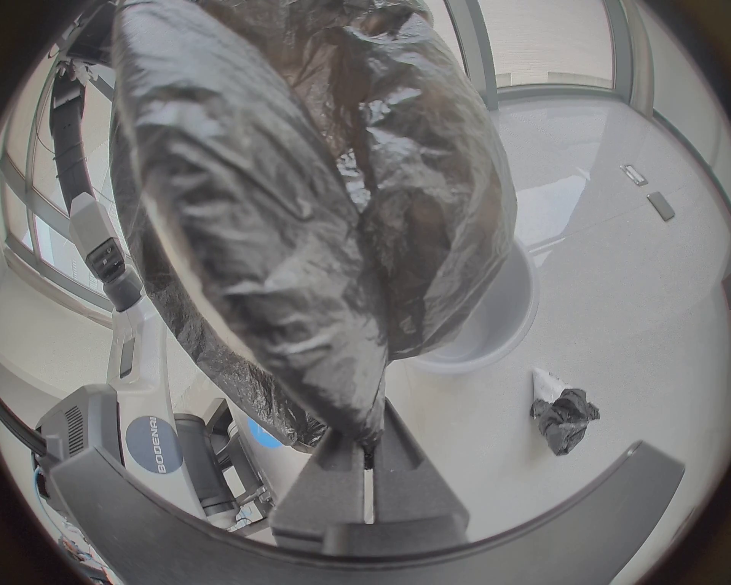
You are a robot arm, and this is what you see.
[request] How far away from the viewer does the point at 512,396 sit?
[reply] 319mm
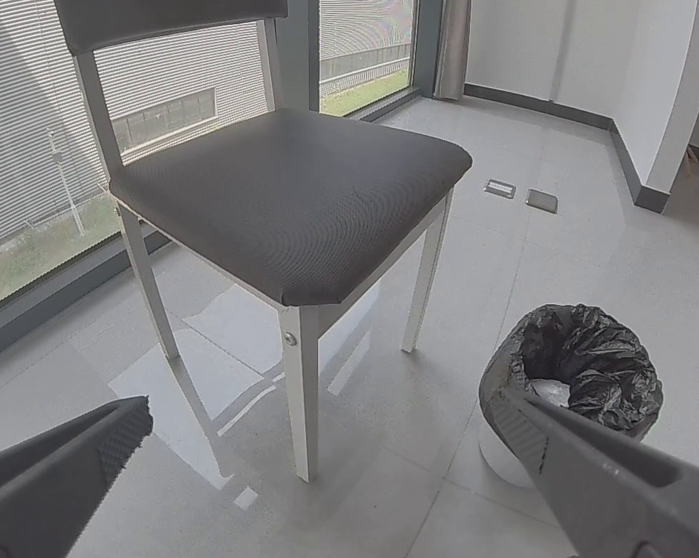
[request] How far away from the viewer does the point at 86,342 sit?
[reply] 699mm
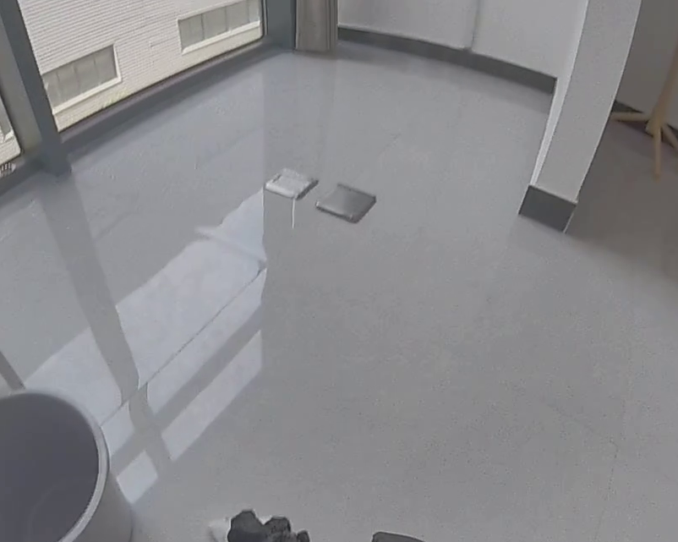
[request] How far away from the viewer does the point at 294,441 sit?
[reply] 690mm
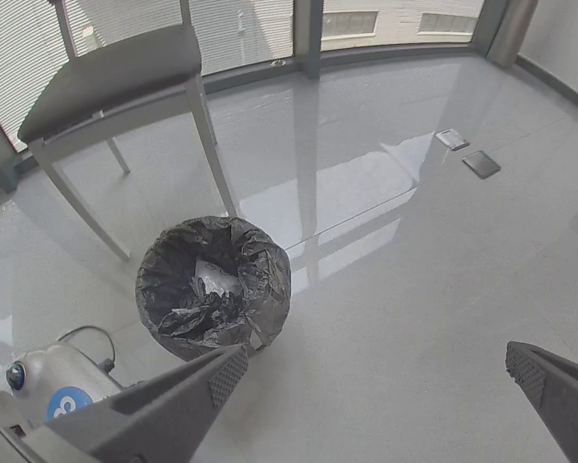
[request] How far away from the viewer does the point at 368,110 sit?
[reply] 1076mm
